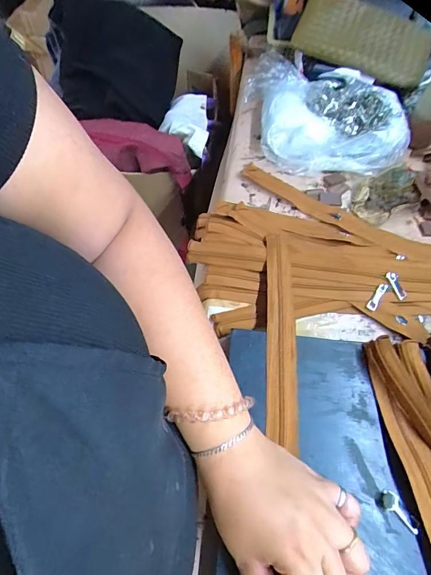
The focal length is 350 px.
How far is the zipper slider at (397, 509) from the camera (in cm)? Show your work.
Edge pixels: (380, 496), (418, 530)
Real span ≈ 4.2 cm
Span in the image = √((418 − 380)² + (530 − 496)²) = 51 px
Depth = focal length × real span / span in the image = 350 × 4.2 / 51 = 28.8 cm
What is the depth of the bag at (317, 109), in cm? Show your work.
Edge pixels: (244, 101), (409, 144)
Real span ≈ 25.5 cm
Span in the image = √((409 − 244)² + (144 − 101)²) = 171 px
Depth = focal length × real span / span in the image = 350 × 25.5 / 171 = 52.2 cm
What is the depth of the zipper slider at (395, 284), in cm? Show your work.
Edge pixels: (388, 271), (405, 299)
Real span ≈ 3.7 cm
Span in the image = √((405 − 388)² + (299 − 271)²) = 33 px
Depth = focal length × real span / span in the image = 350 × 3.7 / 33 = 39.2 cm
